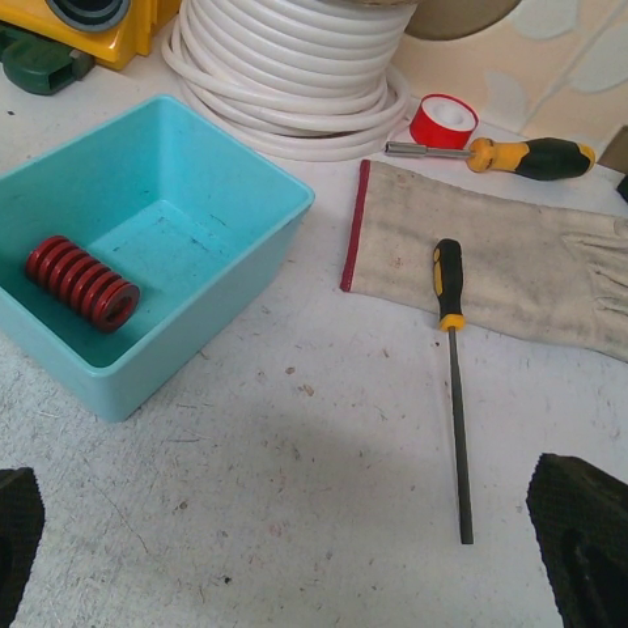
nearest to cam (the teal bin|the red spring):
the red spring
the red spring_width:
2.7 cm
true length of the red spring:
5.7 cm
